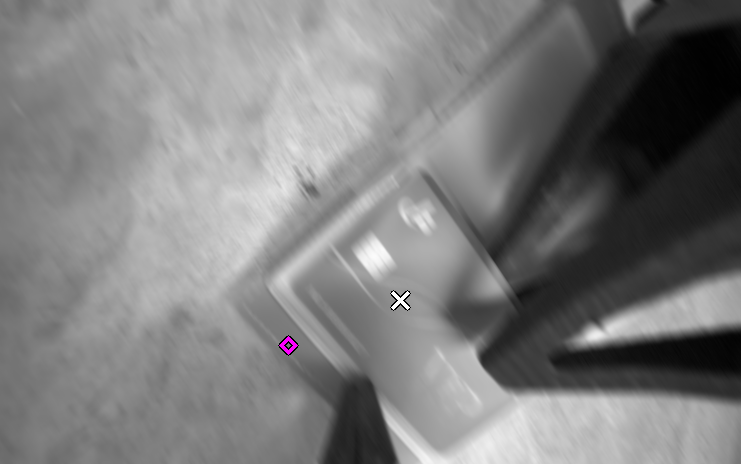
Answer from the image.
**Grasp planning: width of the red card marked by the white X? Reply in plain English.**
roughly 0.053 m

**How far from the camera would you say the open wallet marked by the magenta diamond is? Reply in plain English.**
0.090 m, roughly.

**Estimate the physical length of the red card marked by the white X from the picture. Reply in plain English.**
About 0.079 m.

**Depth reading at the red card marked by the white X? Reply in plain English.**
Estimated at 0.081 m.

